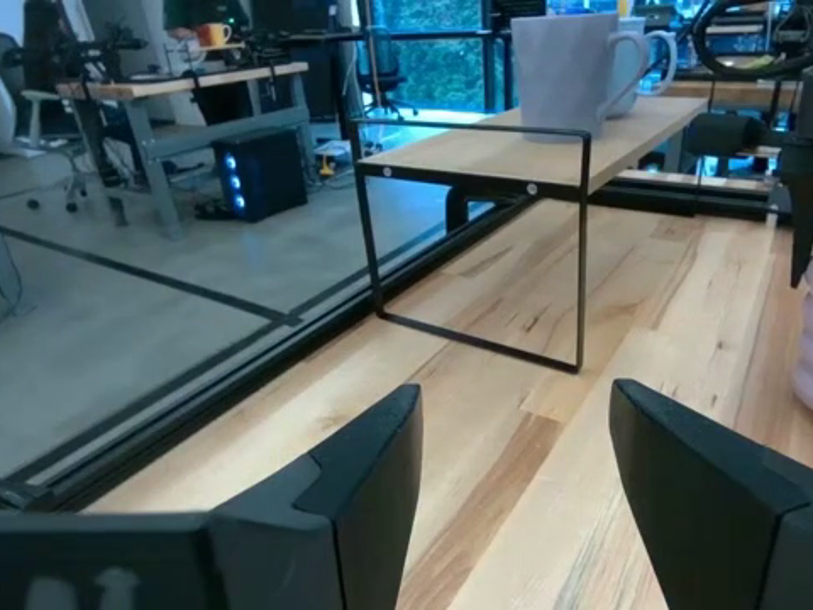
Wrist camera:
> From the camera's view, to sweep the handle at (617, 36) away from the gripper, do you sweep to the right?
Yes.
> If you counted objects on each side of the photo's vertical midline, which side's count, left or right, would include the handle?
Right.
